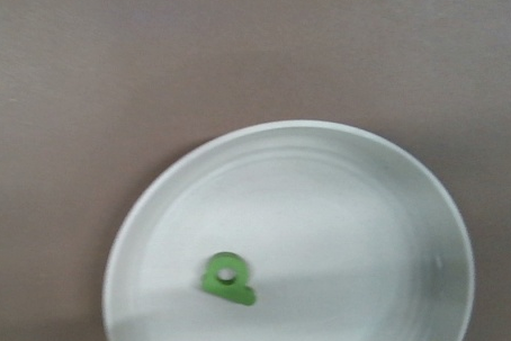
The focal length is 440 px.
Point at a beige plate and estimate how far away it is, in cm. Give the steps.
Location: (395, 182)
Edge pixels: (106, 335), (469, 240)
Apparent span = sqrt((469 - 106)^2 + (335 - 240)^2) = 375 px
True span ≈ 19.7 cm
Distance = focal length * true span / apparent span = 440 * 19.7 / 375 = 23.1 cm
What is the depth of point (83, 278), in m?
0.25
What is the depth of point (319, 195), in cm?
23.8
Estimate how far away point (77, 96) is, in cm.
22.6
